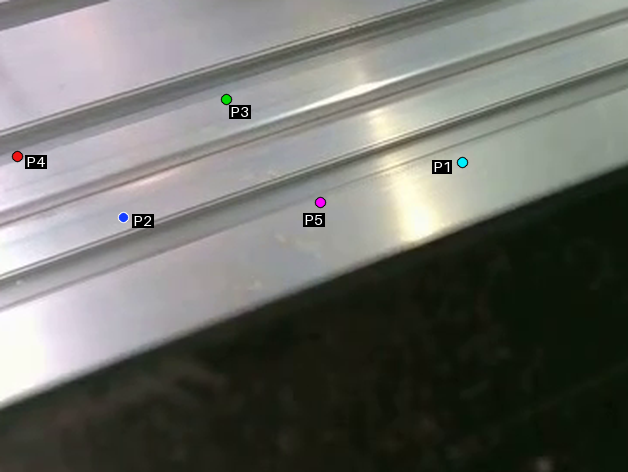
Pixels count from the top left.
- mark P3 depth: 21 cm.
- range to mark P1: 22 cm.
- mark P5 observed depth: 22 cm.
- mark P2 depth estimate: 20 cm.
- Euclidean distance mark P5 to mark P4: 9 cm.
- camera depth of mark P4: 20 cm.
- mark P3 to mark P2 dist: 5 cm.
